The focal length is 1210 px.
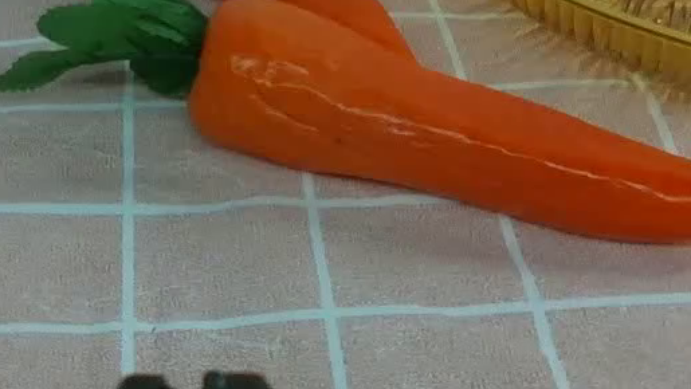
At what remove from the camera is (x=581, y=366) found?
11.11 inches

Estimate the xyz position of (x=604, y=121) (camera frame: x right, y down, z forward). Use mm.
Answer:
(69, -20, 343)

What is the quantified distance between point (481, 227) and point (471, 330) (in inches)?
1.34

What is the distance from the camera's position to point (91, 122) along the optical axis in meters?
0.332

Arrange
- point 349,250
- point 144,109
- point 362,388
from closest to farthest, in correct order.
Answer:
point 362,388 → point 349,250 → point 144,109

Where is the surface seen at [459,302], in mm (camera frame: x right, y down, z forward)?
(26, 25, 293)

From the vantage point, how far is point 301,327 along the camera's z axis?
28.4 cm

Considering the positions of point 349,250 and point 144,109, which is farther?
point 144,109

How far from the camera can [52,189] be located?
31.1cm

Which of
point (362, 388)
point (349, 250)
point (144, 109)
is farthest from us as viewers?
point (144, 109)

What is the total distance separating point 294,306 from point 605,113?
0.363 ft

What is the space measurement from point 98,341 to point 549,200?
0.370 feet

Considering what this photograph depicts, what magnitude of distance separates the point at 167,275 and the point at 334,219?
46mm

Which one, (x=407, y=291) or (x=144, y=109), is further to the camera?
(x=144, y=109)

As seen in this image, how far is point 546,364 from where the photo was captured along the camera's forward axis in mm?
282

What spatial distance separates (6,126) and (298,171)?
0.273 feet

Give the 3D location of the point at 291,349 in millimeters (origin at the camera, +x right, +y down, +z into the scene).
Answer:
(-12, 35, 279)

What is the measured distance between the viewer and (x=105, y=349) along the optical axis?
27.5 centimetres

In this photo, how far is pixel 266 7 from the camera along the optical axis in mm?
311

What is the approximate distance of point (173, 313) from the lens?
28.4cm

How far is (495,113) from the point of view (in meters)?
0.302

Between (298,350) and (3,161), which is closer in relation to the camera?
(298,350)

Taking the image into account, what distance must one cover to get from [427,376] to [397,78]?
0.075m
